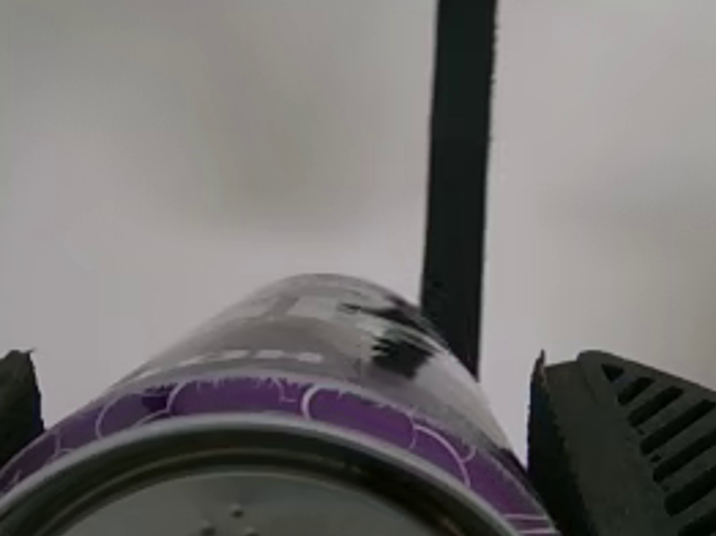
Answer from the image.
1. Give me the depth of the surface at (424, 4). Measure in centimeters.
33.6 centimeters
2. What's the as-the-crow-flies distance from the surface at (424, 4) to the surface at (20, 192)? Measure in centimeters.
13.8 centimeters
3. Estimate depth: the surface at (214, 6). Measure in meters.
0.337 meters
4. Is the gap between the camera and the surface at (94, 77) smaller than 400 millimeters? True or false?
true
